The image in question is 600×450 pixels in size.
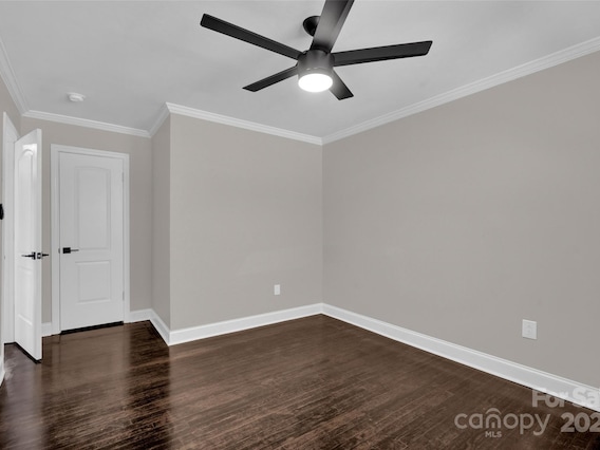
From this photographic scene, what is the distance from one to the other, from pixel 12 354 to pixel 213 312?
1.89 meters

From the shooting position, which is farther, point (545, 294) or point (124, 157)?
point (124, 157)

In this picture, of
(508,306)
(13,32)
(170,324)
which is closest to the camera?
(13,32)

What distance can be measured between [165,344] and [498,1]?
3949 mm

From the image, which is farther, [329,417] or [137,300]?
[137,300]

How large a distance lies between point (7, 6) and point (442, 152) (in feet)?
11.2

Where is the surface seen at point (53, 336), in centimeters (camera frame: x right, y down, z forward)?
(-279, 126, 379)

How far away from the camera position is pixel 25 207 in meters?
3.24

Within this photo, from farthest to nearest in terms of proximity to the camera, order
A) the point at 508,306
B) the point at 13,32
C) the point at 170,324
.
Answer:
the point at 170,324 → the point at 508,306 → the point at 13,32

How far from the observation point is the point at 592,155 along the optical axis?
2324 millimetres

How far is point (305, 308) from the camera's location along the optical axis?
458 centimetres

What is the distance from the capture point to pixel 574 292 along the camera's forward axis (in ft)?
7.93

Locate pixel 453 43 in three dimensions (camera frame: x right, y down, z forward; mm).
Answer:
(1075, -1266, 2318)

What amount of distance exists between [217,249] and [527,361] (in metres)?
3.14

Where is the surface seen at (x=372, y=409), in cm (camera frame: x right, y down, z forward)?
(50, 128, 232)

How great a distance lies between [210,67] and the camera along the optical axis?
2681 mm

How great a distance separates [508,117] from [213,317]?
11.5ft

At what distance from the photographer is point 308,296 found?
15.2ft

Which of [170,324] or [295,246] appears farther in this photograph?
[295,246]

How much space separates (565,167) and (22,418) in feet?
13.6

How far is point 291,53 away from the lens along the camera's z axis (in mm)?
1902

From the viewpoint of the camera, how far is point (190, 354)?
327 centimetres

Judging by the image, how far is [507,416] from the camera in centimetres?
222
